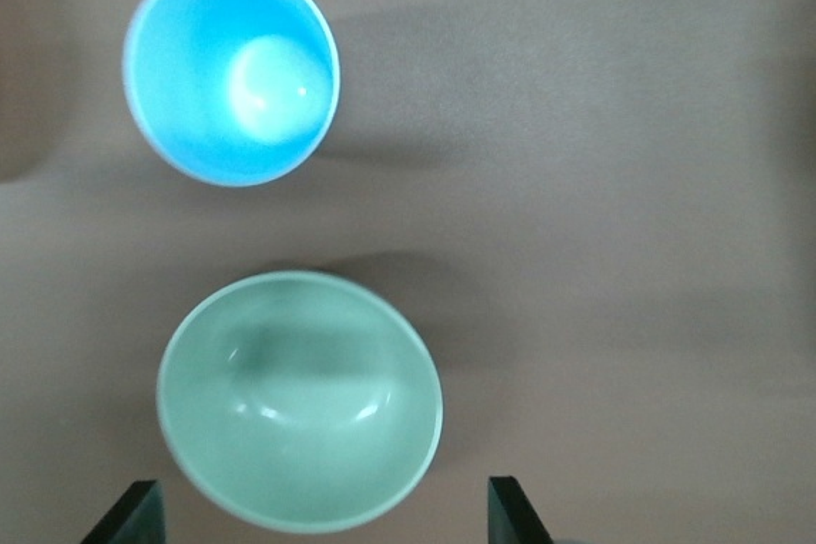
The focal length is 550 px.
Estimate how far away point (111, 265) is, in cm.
31.1
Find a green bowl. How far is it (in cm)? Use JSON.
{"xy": [301, 399], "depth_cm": 31.6}
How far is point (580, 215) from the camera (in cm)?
28.6
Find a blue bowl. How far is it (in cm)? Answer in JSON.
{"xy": [232, 76], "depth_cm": 27.6}
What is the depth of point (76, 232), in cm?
30.7
